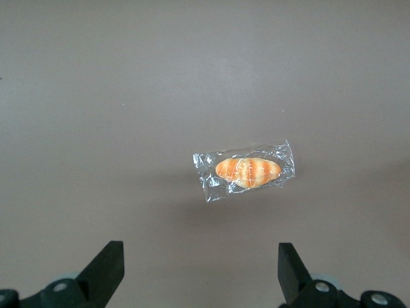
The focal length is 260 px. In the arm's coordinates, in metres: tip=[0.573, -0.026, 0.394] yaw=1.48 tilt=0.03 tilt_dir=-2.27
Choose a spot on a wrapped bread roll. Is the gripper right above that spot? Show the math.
Wrapped bread roll: pixel (246, 171)
Going straight down, the gripper lands at: (215, 145)
Offset right in the picture ≈ 0.062 m
Offset up in the picture ≈ -0.047 m
Picture right, in the arm's axes = (cos(yaw), sin(yaw)) = (cos(1.48), sin(1.48)) = (0.091, 0.996)
Picture up, in the arm's axes = (-sin(yaw), cos(yaw)) = (-0.996, 0.091)
Move = offset right · picture right + offset up · picture up = 0.062 · (0.091, 0.996) + (-0.047) · (-0.996, 0.091) = (0.052, 0.057) m
Target = tip + move = (0.573, -0.026) + (0.052, 0.057) = (0.625, 0.031) m
Length of the move = √(0.052² + 0.057²) = 0.077 m
Lined up (within 0.02 m)? 0.077 ≥ 0.02, so no
